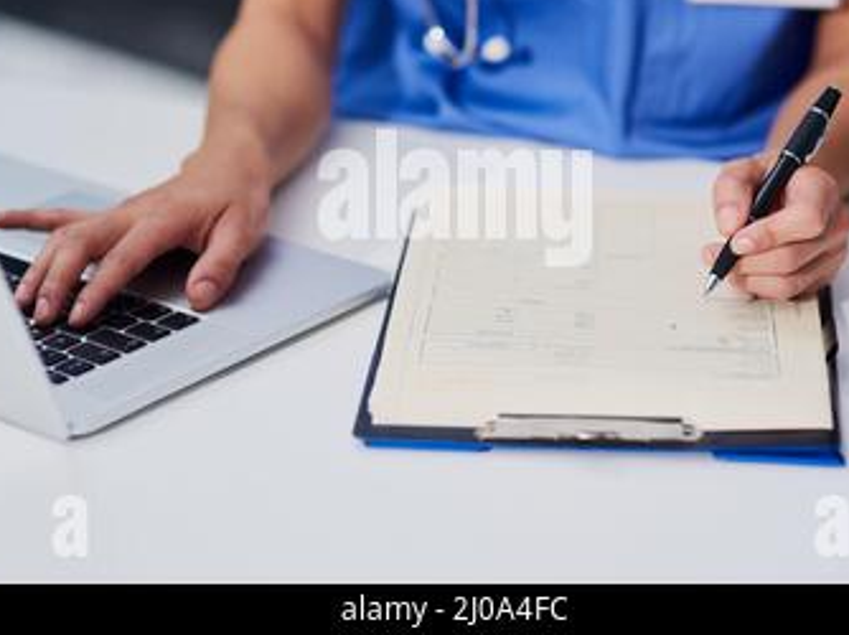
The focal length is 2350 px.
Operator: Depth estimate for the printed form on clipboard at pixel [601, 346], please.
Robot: 114.2 cm.
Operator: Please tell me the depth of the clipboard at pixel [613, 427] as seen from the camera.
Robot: 108.4 cm.
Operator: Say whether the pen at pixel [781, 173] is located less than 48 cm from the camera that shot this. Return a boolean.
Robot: False
